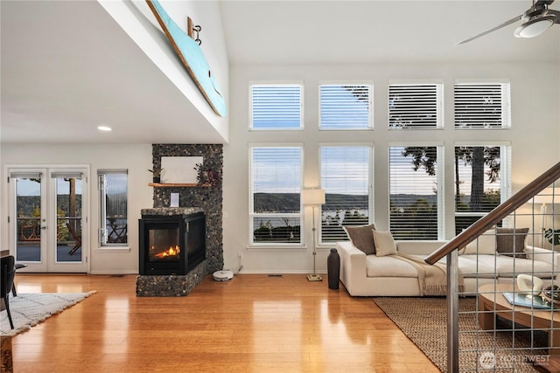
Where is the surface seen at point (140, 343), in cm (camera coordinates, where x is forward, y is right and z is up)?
(278, -134, -152)

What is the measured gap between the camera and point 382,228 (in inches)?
207

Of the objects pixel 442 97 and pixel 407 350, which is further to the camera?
pixel 442 97

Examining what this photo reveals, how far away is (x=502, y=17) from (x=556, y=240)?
11.8ft

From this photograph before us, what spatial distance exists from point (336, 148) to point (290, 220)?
157 cm

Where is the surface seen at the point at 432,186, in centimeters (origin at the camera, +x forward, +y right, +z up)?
(529, 280, 0)

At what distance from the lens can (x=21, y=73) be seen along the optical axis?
7.18 feet

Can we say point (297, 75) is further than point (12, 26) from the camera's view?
Yes

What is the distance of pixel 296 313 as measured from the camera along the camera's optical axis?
11.4 feet

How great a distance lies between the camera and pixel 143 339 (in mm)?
2865

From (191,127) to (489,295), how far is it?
13.3 feet

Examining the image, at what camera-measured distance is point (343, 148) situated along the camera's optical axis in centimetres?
534

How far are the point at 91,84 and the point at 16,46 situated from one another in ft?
2.20

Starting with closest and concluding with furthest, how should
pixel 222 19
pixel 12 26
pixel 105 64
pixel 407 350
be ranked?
1. pixel 12 26
2. pixel 105 64
3. pixel 407 350
4. pixel 222 19

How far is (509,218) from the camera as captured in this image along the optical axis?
527 cm

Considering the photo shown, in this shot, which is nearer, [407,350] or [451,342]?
[451,342]

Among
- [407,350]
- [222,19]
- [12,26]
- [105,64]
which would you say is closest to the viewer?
[12,26]

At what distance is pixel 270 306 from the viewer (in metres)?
3.70

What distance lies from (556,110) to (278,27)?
516 centimetres

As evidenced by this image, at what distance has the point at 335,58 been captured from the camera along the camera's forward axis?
5.16 metres

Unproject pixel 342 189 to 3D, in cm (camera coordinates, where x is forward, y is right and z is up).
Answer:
(533, 115, -5)

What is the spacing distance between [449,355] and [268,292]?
2.89m

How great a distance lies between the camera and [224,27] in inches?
185
